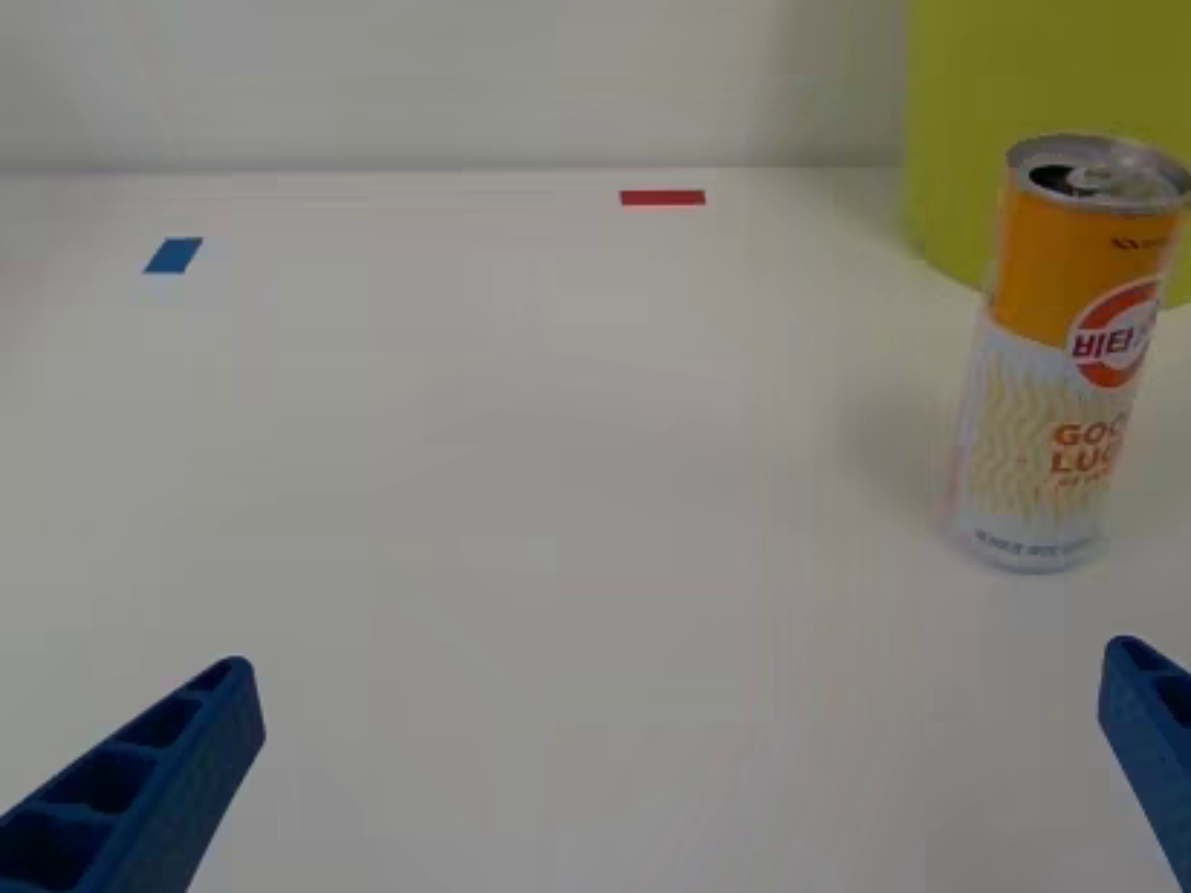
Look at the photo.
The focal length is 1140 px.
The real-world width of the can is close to five centimetres.
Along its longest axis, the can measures fourteen centimetres.
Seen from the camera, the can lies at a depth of thirty-one centimetres.
